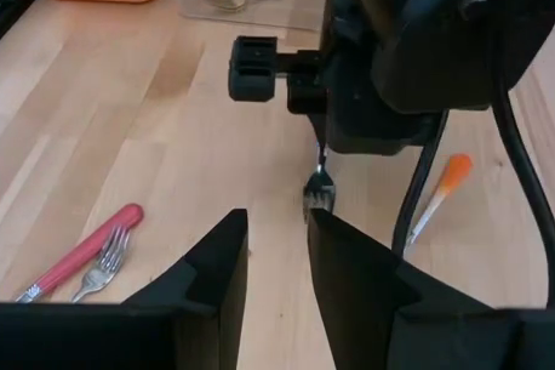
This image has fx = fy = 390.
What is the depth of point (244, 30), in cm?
48.2
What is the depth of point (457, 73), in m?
0.16
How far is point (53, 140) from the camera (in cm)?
40.3
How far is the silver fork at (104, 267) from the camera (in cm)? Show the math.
True size ≈ 5.6 cm
Edge pixels: (87, 294), (128, 231)
Size in the image = √((128 - 87)² + (294 - 231)²) = 75 px
Distance from the camera = focal length · true size / size in the image = 390 · 5.6 / 75 = 29.1 cm
